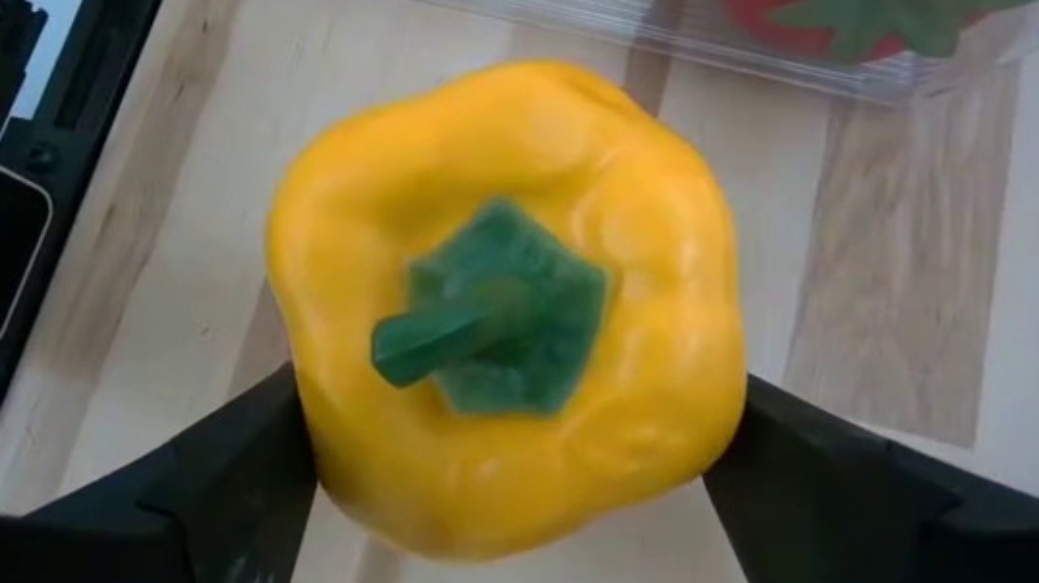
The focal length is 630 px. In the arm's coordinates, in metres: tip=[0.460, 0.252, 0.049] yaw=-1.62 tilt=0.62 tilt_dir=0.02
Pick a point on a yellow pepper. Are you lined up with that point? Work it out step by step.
Yellow pepper: at (503, 257)
Spot straight below the gripper: (510, 391)
Error right in the picture ≈ -0.002 m
Error up in the picture ≈ 0.014 m
Picture right, in the arm's axes = (cos(yaw), sin(yaw)) = (cos(-1.62), sin(-1.62)) = (-0.049, -0.999)
Picture up, in the arm's axes = (-sin(yaw), cos(yaw)) = (0.999, -0.049)
Move = error right × picture right + error up × picture up = -0.002 × (-0.049, -0.999) + 0.014 × (0.999, -0.049) = (0.014, 0.001) m
Target = tip + move = (0.460, 0.252) + (0.014, 0.001) = (0.474, 0.253) m
Length of the move = √(0.014² + 0.001²) = 0.014 m
Lined up (within 0.02 m)? 0.014 < 0.02, so yes
